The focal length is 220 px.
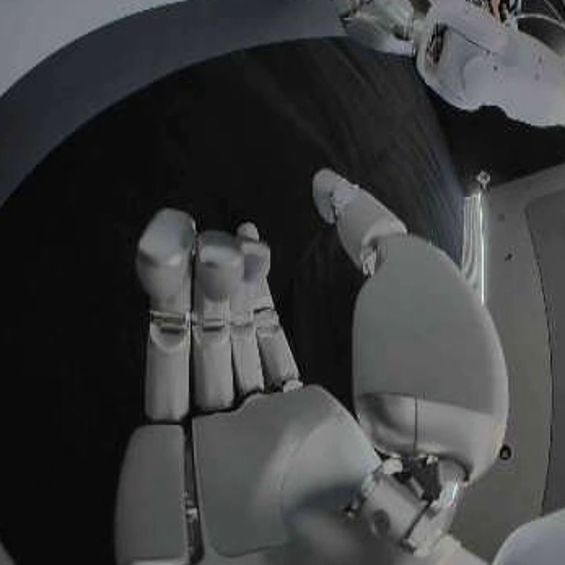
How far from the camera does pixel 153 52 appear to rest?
176 millimetres

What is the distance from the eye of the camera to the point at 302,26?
328mm

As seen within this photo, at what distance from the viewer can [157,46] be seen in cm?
17.1

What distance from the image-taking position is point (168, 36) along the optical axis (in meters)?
0.170
